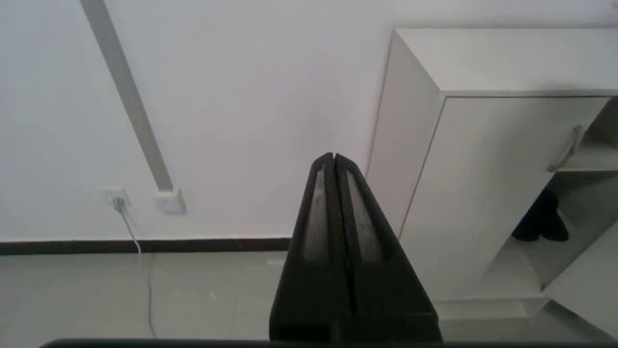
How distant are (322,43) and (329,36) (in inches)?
0.92

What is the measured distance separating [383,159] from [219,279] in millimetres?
728

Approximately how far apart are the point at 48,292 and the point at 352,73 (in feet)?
4.024

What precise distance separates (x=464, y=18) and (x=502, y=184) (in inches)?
14.59

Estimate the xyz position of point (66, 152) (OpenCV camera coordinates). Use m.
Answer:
(-0.671, -0.071, 0.879)

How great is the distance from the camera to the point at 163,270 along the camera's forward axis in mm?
1145

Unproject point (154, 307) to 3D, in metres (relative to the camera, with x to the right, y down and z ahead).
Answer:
(-0.516, 0.436, 1.063)

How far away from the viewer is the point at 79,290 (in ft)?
3.584

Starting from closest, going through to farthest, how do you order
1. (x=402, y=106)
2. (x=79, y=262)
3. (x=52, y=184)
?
(x=402, y=106) → (x=52, y=184) → (x=79, y=262)

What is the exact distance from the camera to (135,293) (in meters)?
1.091

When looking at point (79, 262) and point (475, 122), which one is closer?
point (475, 122)

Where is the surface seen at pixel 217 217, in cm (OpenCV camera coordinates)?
(-30.7, 13.3, 108.5)

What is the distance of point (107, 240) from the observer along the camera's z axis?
1141 millimetres

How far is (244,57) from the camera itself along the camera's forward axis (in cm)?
72.4

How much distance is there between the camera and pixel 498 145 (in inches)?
21.09

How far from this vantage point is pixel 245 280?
1130mm

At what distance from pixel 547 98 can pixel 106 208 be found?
3.870 ft

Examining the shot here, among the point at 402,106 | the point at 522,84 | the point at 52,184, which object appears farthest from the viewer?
the point at 52,184

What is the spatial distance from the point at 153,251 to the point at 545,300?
4.415ft

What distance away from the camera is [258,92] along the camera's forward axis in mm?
782

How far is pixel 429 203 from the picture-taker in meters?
0.620

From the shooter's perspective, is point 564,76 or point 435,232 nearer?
point 564,76

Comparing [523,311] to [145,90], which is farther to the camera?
[523,311]
